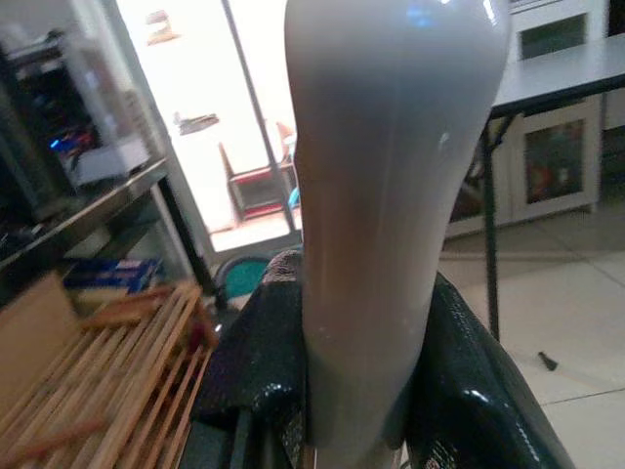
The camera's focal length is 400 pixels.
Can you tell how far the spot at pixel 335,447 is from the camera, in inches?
2.8 in
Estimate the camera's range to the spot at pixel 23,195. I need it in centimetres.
84.2 cm
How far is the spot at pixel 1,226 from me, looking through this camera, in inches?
33.1 in
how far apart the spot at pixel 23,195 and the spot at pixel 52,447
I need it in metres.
0.541 m
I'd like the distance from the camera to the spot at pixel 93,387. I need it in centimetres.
68.5 cm
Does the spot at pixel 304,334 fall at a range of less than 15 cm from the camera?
yes
